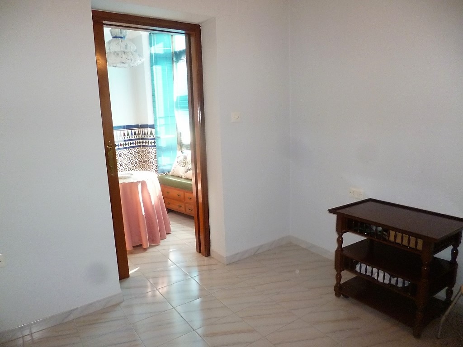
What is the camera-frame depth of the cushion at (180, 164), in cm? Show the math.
Edge pixels: (189, 150), (178, 176)
Actual size across the line of sight ≈ 43.4 cm
Apparent size = √((189 − 178)² + (176 − 150)²) = 28 px
Focal length ≈ 320 px
Depth = focal length × actual size ÷ apparent size = 320 × 43.4 ÷ 28 = 496.0 cm
